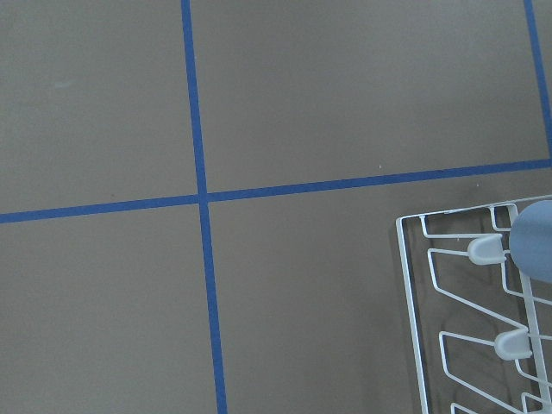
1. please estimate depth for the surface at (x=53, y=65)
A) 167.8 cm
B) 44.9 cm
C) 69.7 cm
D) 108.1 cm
B
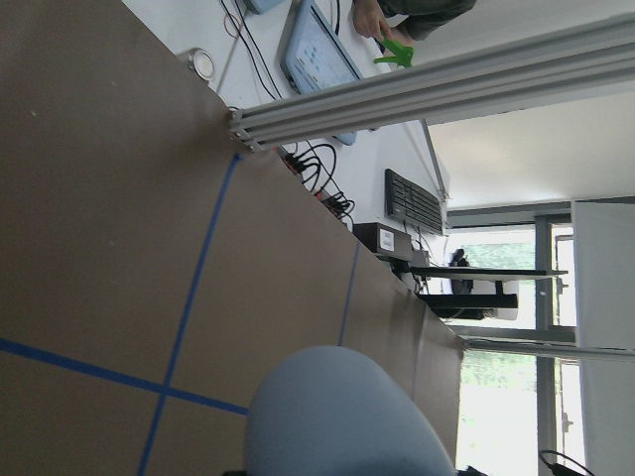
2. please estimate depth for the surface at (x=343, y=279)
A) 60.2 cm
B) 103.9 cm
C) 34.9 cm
B
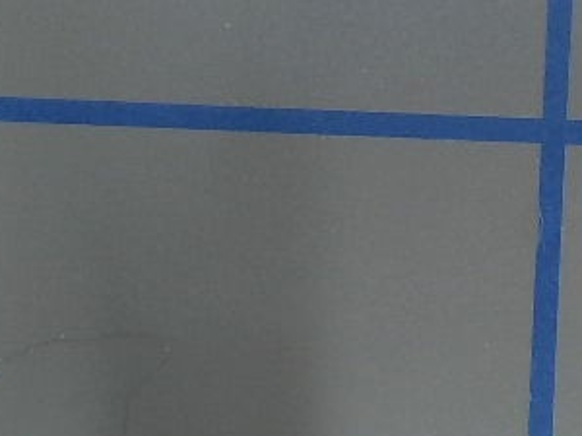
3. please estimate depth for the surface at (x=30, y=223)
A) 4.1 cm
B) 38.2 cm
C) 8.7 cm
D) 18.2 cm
B
